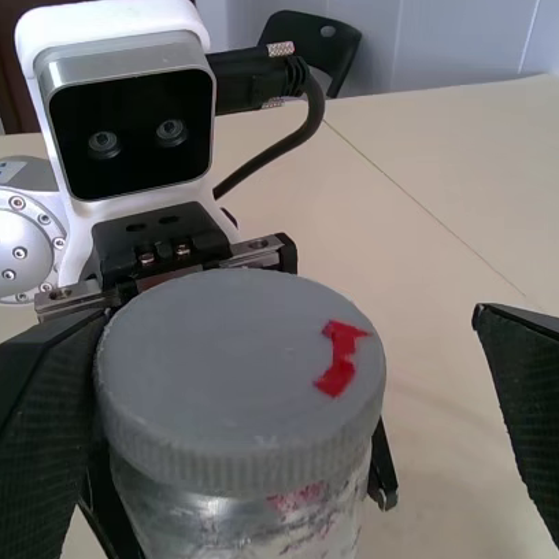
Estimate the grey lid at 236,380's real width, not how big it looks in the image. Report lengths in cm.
Approximately 4.3 cm.
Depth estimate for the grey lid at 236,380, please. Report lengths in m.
0.081 m or so.
